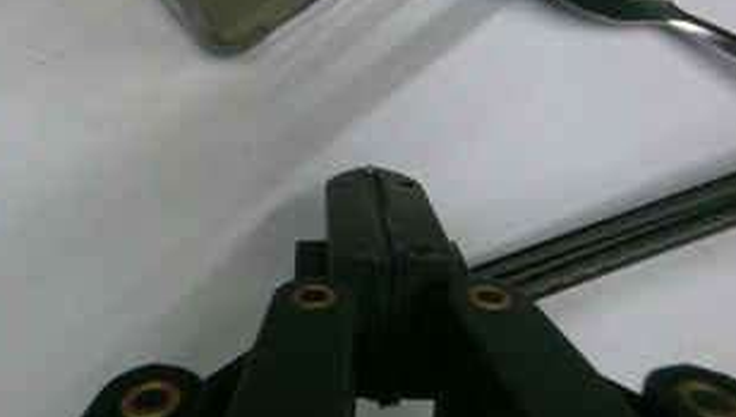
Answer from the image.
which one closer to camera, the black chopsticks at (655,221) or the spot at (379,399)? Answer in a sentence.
Checking the black chopsticks at (655,221) against the spot at (379,399), the one with less depth is the spot at (379,399).
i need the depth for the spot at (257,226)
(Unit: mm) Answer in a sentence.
The distance between the lens and the spot at (257,226) is 114 mm.
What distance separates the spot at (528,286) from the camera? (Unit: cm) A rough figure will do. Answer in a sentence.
The estimated depth of the spot at (528,286) from the camera is 10 cm.
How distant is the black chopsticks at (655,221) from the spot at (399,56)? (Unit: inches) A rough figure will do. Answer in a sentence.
The spot at (399,56) and the black chopsticks at (655,221) are 3 in apart.
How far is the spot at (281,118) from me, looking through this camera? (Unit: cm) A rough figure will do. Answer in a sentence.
The depth of the spot at (281,118) is 12 cm.
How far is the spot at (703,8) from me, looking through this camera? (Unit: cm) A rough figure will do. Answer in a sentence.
In this image, the depth of the spot at (703,8) is roughly 13 cm.
